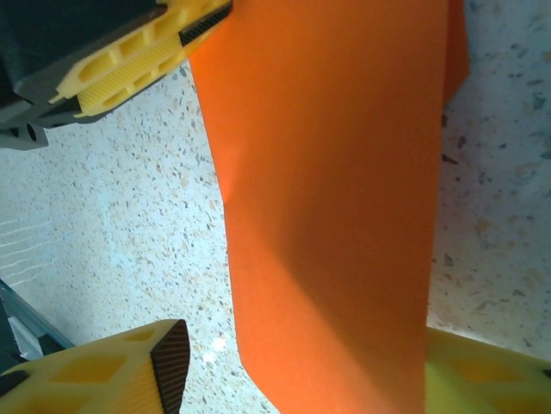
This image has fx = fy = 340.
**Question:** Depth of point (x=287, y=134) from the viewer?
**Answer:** 11.3 centimeters.

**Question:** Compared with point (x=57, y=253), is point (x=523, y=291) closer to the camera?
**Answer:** Yes.

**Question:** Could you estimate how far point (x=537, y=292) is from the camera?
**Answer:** 8.4 centimeters.

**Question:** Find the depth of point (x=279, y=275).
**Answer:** 13.2 centimeters.

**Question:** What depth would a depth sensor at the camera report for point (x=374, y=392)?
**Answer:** 11.3 centimeters.

